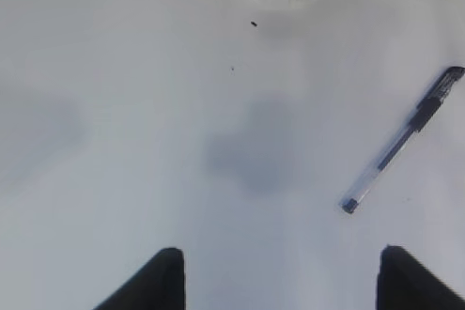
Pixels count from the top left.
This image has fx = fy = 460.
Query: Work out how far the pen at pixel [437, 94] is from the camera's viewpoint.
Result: Looks like 35.3 cm.
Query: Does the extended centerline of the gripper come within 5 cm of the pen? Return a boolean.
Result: False
